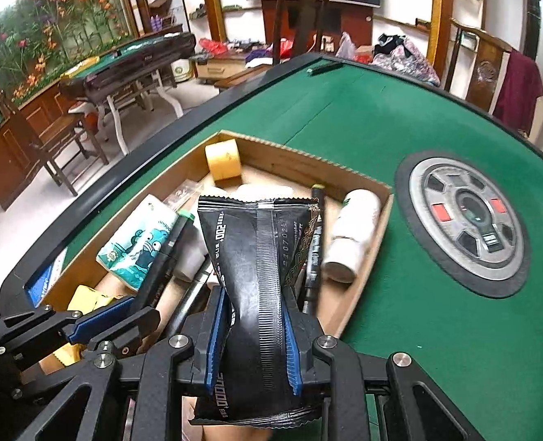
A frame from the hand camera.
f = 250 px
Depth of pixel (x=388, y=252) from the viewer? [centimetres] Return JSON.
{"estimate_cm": 21.9}
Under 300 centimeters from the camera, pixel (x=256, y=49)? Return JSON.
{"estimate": true}
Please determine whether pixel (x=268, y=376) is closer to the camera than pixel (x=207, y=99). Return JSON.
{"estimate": true}
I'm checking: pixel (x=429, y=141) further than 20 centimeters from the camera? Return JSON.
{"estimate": true}
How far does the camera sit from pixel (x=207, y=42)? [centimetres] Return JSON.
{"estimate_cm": 218.3}
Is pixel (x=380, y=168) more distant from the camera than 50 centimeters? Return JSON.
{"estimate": false}
